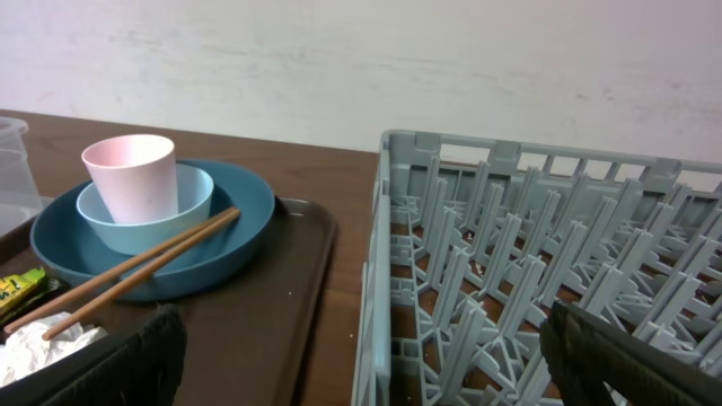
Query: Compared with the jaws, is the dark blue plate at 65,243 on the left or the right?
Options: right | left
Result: left
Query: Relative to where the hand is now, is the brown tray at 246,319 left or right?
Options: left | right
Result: left
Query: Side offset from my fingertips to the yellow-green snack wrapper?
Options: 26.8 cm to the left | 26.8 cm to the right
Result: 26.8 cm to the left
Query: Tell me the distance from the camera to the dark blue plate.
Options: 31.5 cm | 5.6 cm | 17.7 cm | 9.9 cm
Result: 31.5 cm
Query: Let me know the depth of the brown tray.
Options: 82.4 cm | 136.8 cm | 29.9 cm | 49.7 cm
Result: 29.9 cm
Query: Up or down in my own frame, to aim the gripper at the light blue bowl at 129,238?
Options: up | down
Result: down
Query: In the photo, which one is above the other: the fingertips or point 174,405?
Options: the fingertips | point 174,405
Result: the fingertips
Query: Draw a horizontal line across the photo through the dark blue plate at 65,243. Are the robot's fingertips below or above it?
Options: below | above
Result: below
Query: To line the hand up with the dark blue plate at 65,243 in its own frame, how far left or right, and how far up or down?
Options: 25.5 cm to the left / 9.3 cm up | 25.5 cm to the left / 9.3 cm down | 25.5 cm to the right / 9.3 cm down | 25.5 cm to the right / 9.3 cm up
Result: 25.5 cm to the left / 9.3 cm down
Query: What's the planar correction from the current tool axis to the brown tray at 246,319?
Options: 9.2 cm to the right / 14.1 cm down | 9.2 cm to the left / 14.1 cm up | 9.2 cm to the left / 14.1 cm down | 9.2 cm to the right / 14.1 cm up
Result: 9.2 cm to the left / 14.1 cm down
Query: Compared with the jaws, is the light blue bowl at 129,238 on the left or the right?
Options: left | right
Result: left
